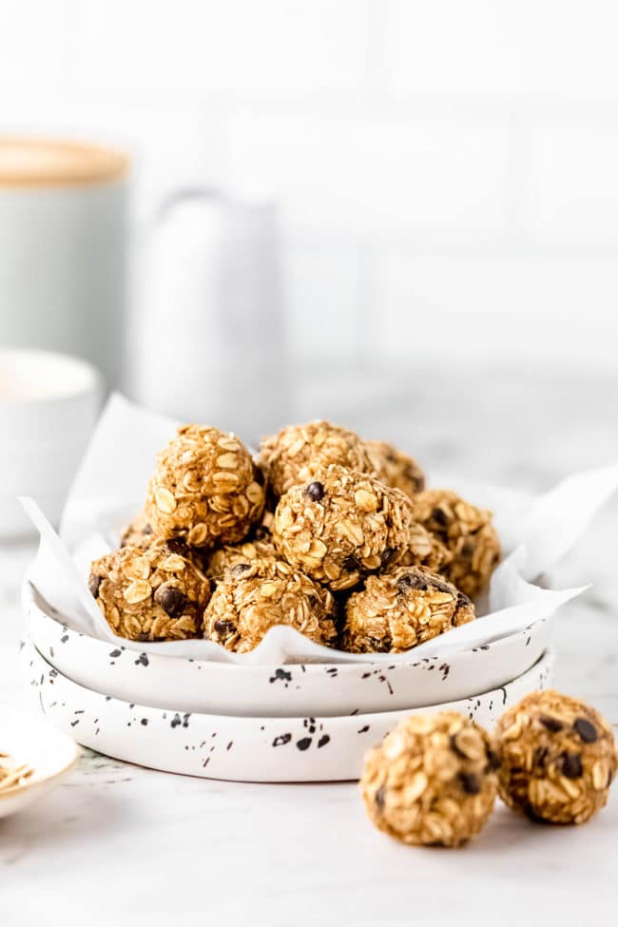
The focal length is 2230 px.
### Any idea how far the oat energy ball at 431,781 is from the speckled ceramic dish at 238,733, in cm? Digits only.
7.6

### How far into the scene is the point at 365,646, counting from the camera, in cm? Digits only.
69.8

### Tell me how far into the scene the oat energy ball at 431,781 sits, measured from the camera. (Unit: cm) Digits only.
63.3

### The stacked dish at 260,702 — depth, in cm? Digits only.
68.4

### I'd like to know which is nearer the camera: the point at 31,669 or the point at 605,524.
point at 31,669

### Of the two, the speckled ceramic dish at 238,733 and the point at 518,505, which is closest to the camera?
speckled ceramic dish at 238,733

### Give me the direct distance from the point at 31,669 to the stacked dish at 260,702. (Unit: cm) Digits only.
8.7

